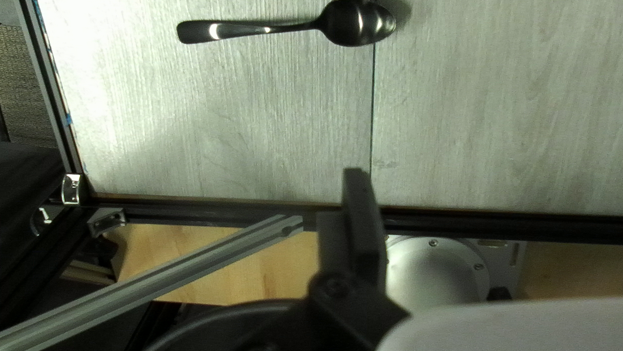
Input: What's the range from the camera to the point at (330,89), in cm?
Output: 48 cm
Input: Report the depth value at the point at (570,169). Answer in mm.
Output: 485 mm
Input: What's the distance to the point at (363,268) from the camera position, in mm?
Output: 112 mm
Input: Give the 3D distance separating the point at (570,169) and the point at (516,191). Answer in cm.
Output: 5 cm
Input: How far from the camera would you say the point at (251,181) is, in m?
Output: 0.54 m
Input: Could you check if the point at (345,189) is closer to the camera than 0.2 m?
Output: yes
